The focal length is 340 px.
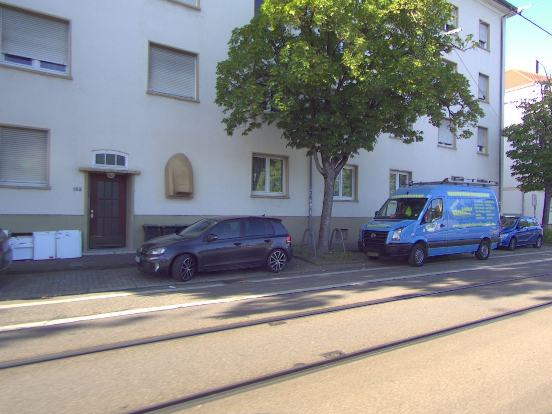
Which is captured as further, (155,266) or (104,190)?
(104,190)

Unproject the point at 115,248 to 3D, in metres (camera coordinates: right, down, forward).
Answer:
(-5.16, 1.27, 10.71)

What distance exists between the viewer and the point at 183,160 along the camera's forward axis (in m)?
12.3

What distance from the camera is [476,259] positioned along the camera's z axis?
11981mm

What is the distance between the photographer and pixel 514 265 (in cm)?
1025

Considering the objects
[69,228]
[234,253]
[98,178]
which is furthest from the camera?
[98,178]

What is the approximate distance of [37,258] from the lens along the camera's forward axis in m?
9.11

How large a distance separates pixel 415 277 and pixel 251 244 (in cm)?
403

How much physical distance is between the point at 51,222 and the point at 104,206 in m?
1.59

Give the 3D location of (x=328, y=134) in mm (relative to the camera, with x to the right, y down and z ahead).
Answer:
(1653, -2204, 10796)

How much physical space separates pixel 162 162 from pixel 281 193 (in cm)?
490

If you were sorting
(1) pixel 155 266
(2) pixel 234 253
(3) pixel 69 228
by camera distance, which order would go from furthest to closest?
(3) pixel 69 228
(2) pixel 234 253
(1) pixel 155 266

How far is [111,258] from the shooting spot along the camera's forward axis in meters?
9.76

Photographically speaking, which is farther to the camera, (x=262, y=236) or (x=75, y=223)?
(x=75, y=223)

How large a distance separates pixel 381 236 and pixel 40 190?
10164mm

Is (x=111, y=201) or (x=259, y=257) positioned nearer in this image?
(x=259, y=257)

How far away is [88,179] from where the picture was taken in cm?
1060

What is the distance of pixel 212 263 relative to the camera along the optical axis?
8.10m

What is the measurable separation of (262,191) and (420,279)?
23.7 ft

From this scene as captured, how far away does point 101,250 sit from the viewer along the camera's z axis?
33.4 feet

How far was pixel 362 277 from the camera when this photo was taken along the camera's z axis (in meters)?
8.31

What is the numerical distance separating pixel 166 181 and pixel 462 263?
33.0 feet

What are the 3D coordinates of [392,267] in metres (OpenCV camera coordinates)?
(3.40, 1.69, 9.99)
